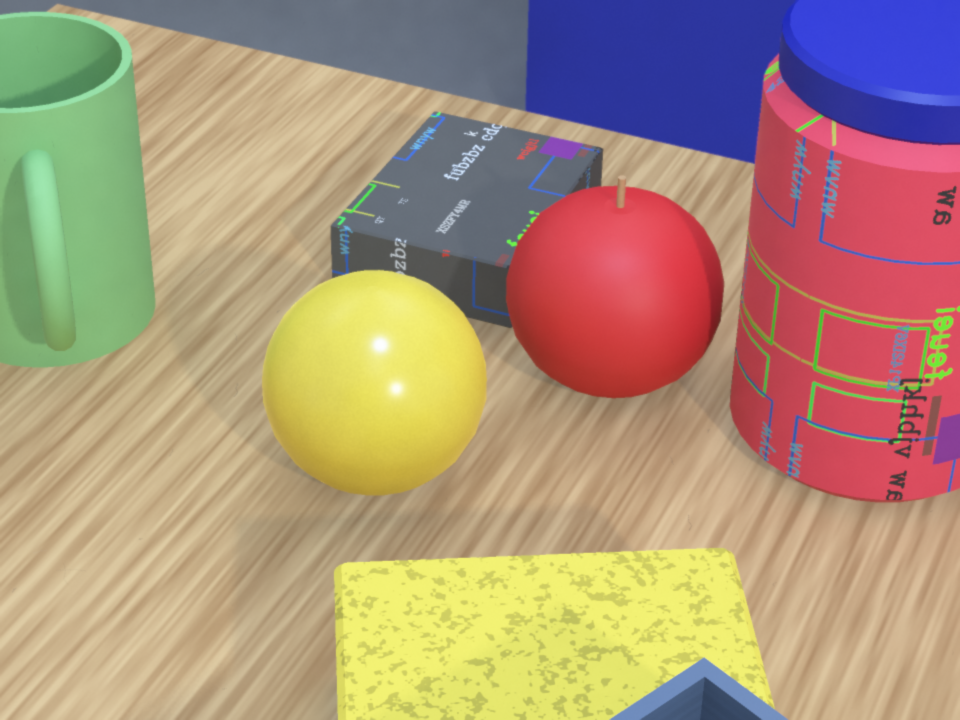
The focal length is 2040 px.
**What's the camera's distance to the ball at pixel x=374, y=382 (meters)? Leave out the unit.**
0.572

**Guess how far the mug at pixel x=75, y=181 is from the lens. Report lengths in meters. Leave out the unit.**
0.631

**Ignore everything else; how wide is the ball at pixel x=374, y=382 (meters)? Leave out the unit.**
0.065

